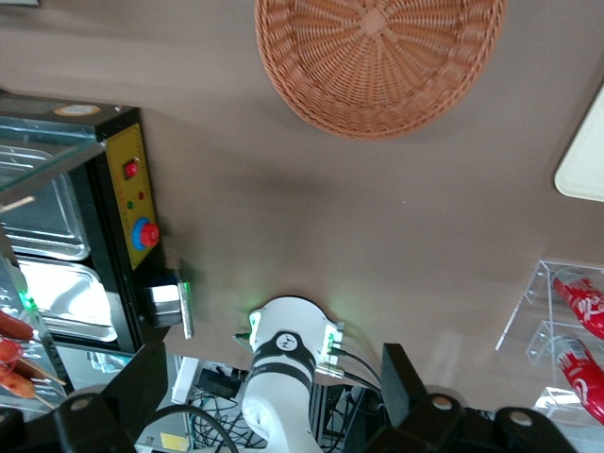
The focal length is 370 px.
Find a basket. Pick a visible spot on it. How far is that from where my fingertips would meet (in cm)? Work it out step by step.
Where the fingertips would meet: pixel (277, 348), depth ≈ 16.3 cm
Basket: pixel (377, 57), depth ≈ 50.2 cm
Forward = object depth - fingertip depth = 50.2 - 16.3 = 33.9 cm
Right of the fingertips ≈ 11.3 cm
Down from the fingertips ≈ -29.3 cm
Straight-line distance = sqrt(forward^2 + right^2 + down^2) = sqrt(33.9^2 + 11.3^2 + (-29.3)^2) = 46.2 cm
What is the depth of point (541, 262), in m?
0.64
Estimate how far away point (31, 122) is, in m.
0.50
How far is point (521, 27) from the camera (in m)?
0.47
